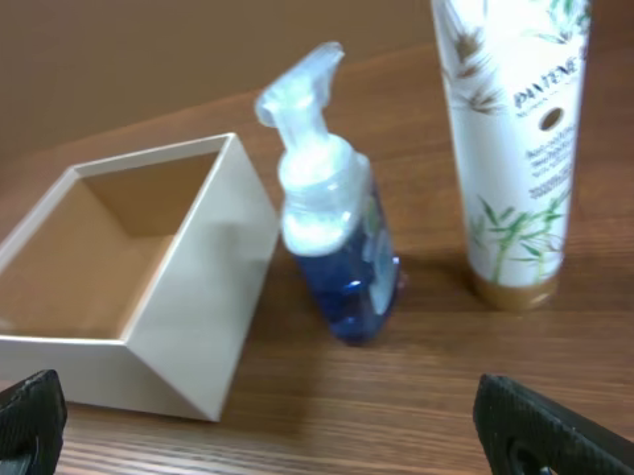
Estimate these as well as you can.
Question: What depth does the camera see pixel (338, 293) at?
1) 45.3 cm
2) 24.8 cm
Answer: 2) 24.8 cm

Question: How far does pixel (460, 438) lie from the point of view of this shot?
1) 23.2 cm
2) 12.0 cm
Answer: 1) 23.2 cm

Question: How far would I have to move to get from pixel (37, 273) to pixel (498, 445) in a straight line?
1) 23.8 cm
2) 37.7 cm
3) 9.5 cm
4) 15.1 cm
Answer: 2) 37.7 cm

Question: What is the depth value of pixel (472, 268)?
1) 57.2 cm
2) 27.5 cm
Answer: 2) 27.5 cm

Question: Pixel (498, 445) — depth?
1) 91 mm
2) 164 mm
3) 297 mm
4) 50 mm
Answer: 1) 91 mm

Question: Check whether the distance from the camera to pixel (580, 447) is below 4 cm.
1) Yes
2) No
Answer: 2) No

